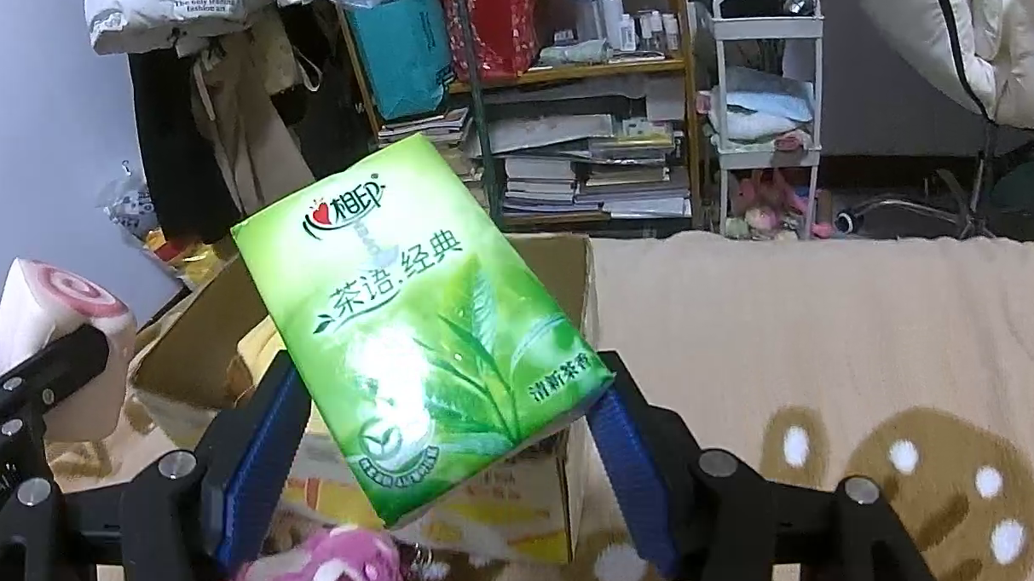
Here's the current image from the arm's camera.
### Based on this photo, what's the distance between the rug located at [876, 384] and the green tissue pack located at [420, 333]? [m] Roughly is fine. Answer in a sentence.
The estimated distance from the green tissue pack located at [420, 333] to the rug located at [876, 384] is 0.33 meters.

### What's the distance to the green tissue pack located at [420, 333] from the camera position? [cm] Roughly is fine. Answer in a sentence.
The green tissue pack located at [420, 333] has a depth from the camera of 10 centimeters.

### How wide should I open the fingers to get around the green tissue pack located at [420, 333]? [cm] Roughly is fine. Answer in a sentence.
The real width of the green tissue pack located at [420, 333] is roughly 5 centimeters.

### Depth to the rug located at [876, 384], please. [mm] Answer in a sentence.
From the lens, the rug located at [876, 384] is about 246 millimeters away.

